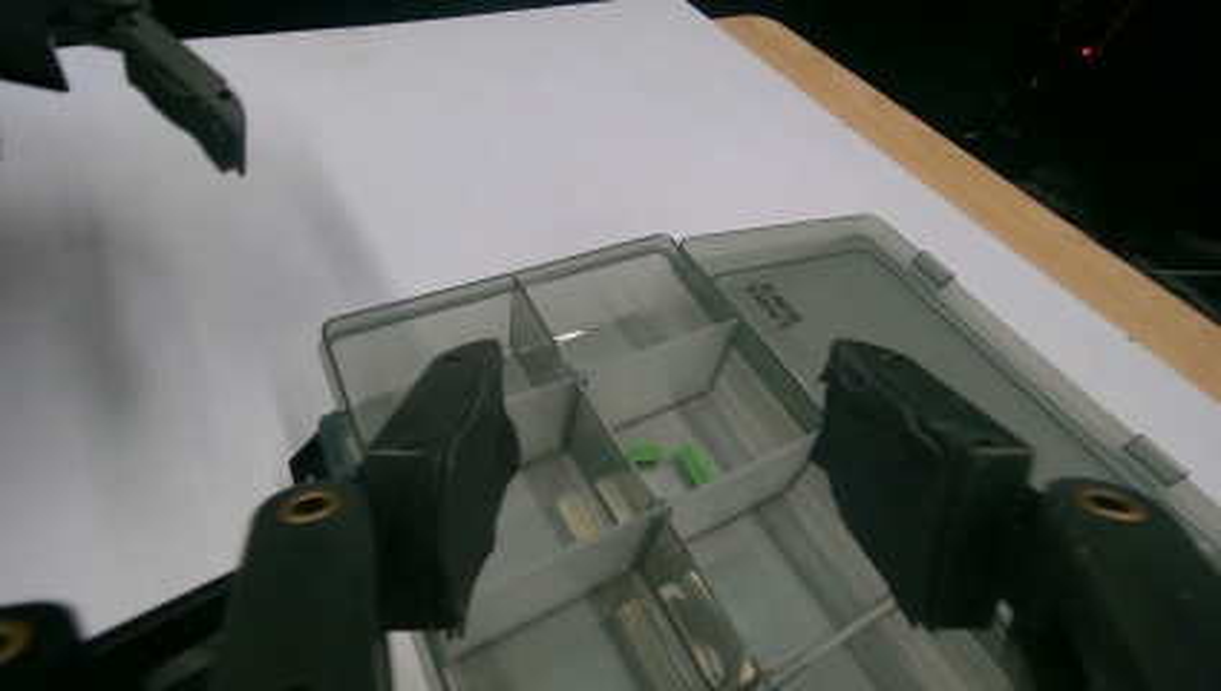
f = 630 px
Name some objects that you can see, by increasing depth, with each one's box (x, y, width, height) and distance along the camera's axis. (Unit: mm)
- clear plastic organizer box: [323, 216, 895, 475], 168 mm
- green plastic piece: [625, 443, 37, 23], 226 mm
- green plastic piece: [680, 443, 34, 44], 227 mm

